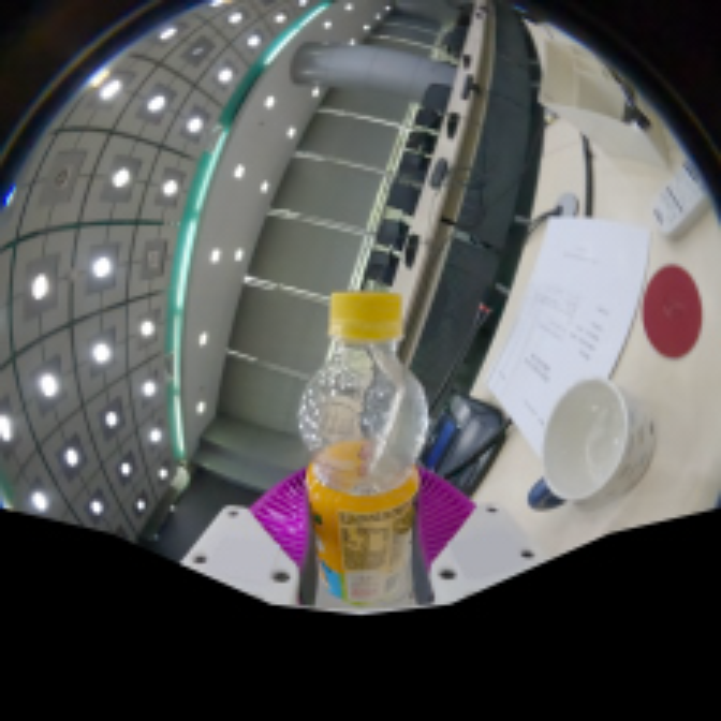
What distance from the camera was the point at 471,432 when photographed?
40.5cm

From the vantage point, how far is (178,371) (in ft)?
10.640

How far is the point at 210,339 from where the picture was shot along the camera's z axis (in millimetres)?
3994

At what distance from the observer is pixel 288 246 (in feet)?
15.352

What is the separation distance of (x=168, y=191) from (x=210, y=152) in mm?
796

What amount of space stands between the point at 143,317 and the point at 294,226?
3303mm

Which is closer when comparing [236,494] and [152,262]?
[152,262]

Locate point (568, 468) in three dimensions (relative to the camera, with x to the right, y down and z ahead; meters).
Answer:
(0.177, 0.093, 0.176)

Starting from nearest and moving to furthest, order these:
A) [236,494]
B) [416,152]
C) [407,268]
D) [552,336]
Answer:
1. [552,336]
2. [407,268]
3. [236,494]
4. [416,152]

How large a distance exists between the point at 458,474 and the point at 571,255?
37.2 centimetres

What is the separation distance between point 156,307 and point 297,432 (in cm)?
360.1

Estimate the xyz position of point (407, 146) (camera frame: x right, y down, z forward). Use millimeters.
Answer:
(894, -4126, 4221)

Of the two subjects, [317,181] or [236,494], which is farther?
[317,181]

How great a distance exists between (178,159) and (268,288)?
10.403ft

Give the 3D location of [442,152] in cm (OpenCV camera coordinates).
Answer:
(54.4, -137.8, 143.5)

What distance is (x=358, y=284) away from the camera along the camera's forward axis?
4.856 meters

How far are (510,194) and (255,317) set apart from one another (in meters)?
4.505

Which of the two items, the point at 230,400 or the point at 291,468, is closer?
the point at 291,468

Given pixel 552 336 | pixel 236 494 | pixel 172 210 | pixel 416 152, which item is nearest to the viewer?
pixel 552 336

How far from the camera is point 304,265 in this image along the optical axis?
4758mm

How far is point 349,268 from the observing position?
481.3 centimetres

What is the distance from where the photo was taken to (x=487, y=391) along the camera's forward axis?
0.443 m

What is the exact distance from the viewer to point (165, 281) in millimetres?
2428
